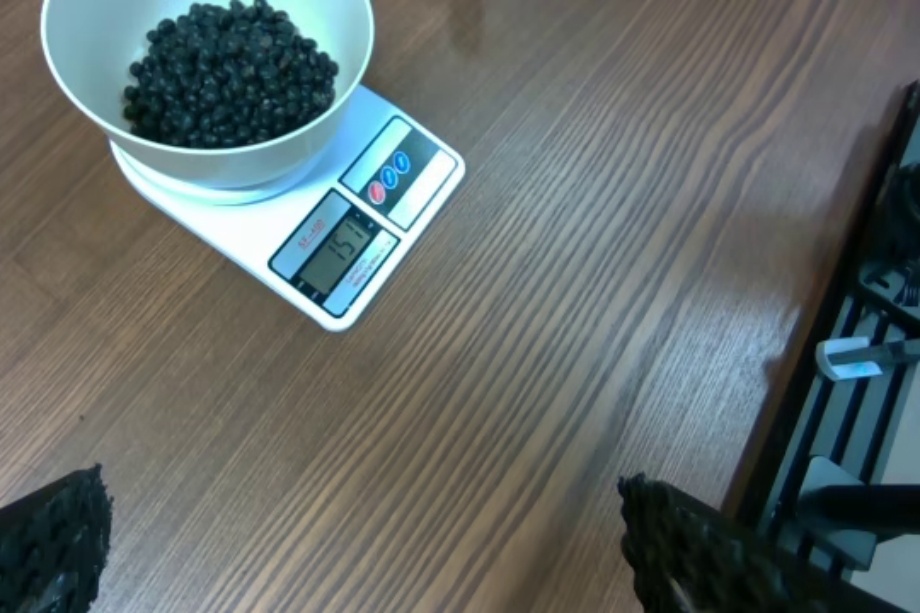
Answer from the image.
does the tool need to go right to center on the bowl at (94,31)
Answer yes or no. no
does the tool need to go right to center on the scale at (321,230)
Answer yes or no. no
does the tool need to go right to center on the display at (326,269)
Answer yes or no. no
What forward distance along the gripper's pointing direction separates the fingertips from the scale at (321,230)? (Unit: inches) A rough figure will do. about 10 inches
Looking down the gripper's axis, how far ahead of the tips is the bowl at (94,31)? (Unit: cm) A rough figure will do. about 27 centimetres
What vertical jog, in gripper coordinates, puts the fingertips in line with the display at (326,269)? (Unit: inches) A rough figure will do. 2 inches down
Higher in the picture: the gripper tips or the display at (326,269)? the display at (326,269)
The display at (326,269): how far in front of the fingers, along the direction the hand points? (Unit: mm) about 240 millimetres
